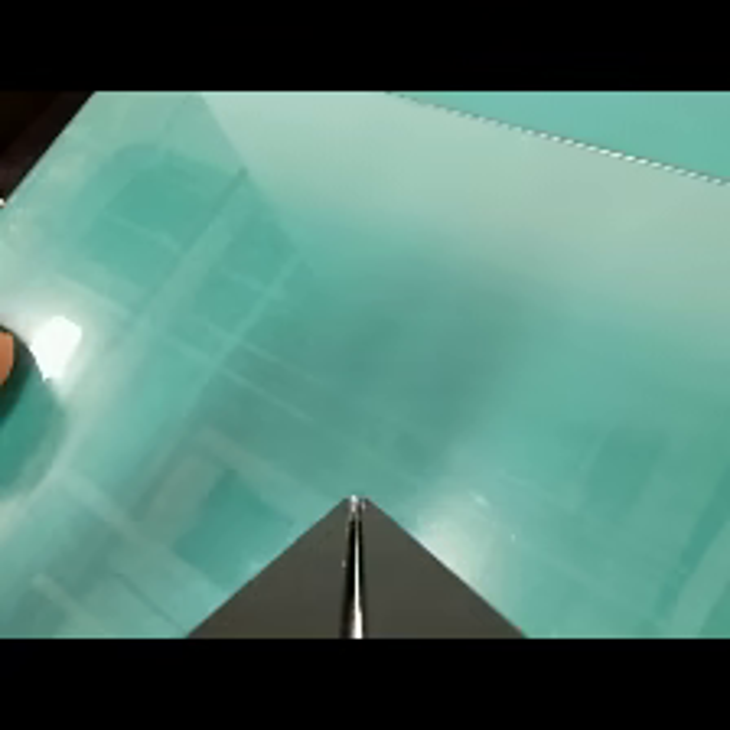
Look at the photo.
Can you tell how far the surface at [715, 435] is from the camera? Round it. Its depth is about 19 in.
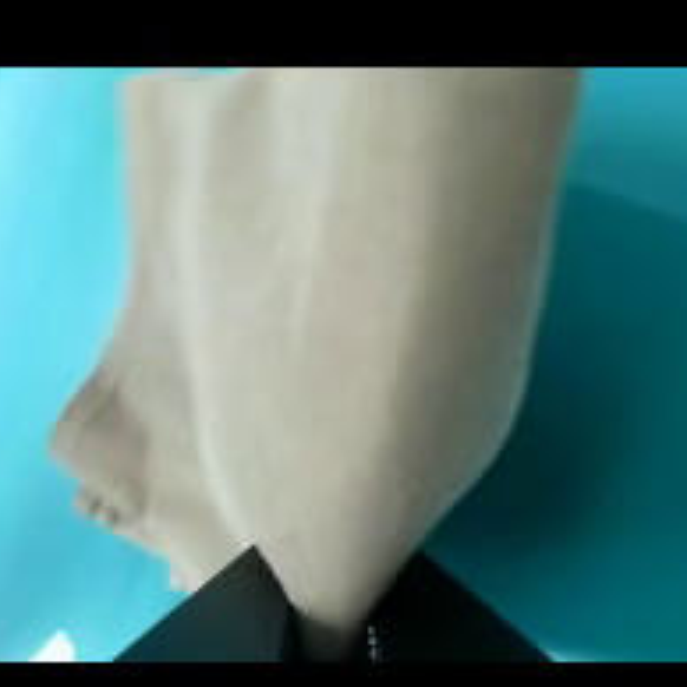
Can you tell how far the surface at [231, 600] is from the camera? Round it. Its depth is about 5 in.
